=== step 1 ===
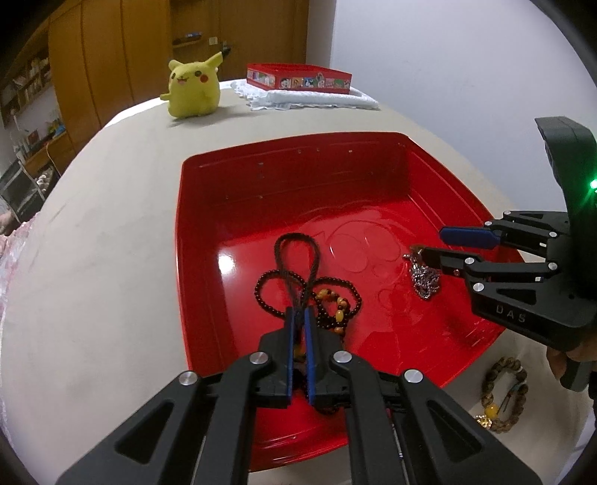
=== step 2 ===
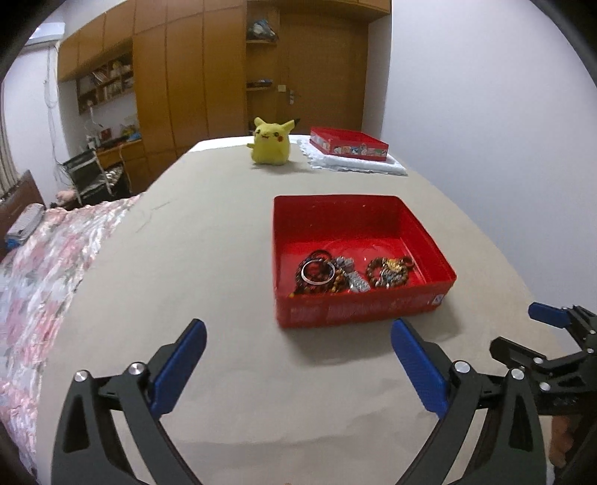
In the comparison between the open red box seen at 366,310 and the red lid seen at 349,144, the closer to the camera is the open red box.
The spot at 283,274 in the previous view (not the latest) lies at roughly 185 mm from the camera.
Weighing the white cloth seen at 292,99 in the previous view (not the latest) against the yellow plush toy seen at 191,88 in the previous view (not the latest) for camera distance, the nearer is the yellow plush toy.
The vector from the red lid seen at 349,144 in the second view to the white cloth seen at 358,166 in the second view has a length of 92 mm.
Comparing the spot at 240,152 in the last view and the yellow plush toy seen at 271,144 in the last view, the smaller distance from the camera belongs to the yellow plush toy seen at 271,144 in the last view.
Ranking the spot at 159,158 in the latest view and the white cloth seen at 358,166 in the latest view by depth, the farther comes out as the spot at 159,158 in the latest view.
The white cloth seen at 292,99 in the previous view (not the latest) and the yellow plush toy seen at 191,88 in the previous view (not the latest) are 230 mm apart.
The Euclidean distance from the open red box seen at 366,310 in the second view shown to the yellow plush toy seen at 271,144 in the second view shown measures 576 mm.
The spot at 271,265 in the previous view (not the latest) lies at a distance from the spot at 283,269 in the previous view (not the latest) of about 13 mm.
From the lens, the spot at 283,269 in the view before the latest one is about 187 mm away.
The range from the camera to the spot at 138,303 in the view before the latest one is 161 mm.
